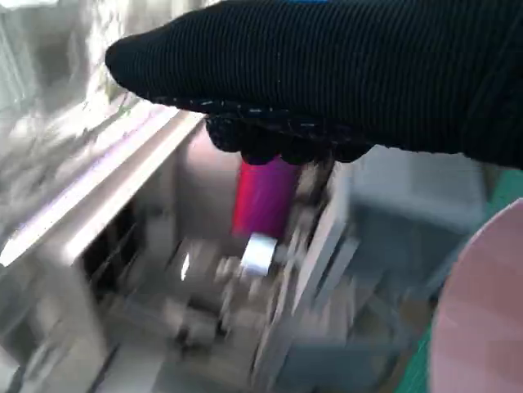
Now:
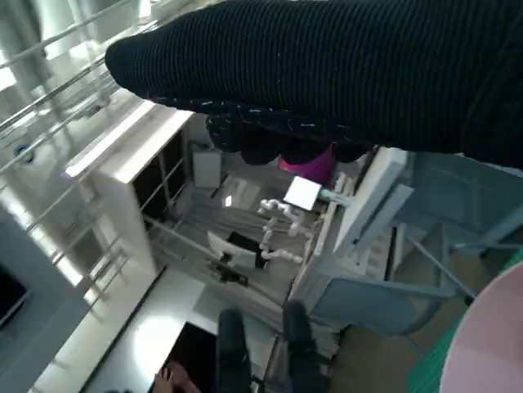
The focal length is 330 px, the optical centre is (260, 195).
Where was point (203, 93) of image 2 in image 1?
on the gripper
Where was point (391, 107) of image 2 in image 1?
on the gripper
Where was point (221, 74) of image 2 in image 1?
on the gripper
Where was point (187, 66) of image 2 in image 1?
on the gripper
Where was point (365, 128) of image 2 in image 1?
on the gripper
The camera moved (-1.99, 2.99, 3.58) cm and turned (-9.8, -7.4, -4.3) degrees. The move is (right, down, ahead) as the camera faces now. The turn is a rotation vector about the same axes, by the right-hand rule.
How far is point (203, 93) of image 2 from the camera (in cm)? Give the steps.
In image 1: it moves with the camera, so can't triangulate
Depth ≈ 8.3 cm
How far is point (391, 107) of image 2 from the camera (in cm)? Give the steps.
In image 1: it moves with the camera, so can't triangulate
Depth ≈ 7.0 cm
